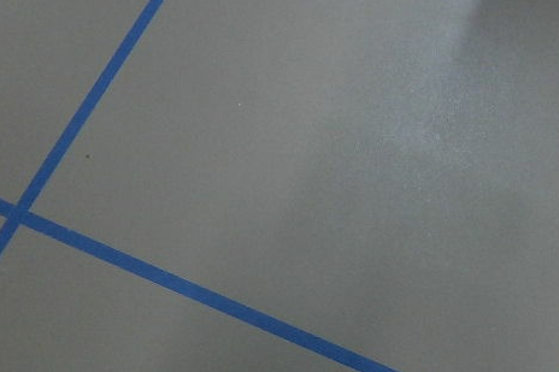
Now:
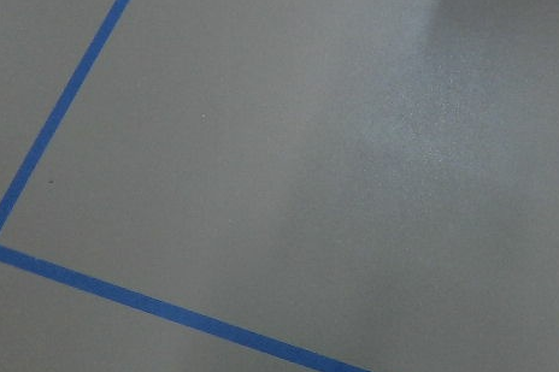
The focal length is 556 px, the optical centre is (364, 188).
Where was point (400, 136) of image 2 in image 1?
[428, 140]
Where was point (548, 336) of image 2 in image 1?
[556, 345]
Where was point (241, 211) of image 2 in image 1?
[269, 200]
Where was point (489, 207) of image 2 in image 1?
[509, 216]
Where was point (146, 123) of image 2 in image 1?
[183, 106]
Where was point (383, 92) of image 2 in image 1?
[414, 95]
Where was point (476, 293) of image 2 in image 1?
[490, 298]
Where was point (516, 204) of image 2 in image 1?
[534, 215]
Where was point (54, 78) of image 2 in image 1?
[97, 55]
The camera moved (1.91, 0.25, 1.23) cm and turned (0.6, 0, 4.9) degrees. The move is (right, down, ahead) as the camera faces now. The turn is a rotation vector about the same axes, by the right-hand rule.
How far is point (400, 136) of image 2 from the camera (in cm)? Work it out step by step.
Match in image 1: (428, 140)
Lens distortion: small
Without the rotation = (428, 140) rotated by (-0.6, 0, -4.9) degrees = (424, 141)
Shift in x = 424 - 400 = 24 px
Pixels from centre = 424 - 364 = 60 px
Depth = (focal length * move right - pixels from centre * move ahead) / shift = (556 * 1.91 - 60 * 1.23) / 24 = (1061.96 - 73.8) / 24 = 988.16 / 24 = 41.2 cm
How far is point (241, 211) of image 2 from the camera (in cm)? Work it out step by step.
Match in image 1: (269, 200)
Lens distortion: small
Without the rotation = (269, 200) rotated by (-0.6, 0, -4.9) degrees = (271, 214)
Shift in x = 271 - 241 = 30 px
Pixels from centre = 271 - 364 = -93 px
Depth = (focal length * move right - pixels from centre * move ahead) / shift = (556 * 1.91 - (-93) * 1.23) / 30 = (1061.96 - (-114.39)) / 30 = 1176.35 / 30 = 39.2 cm
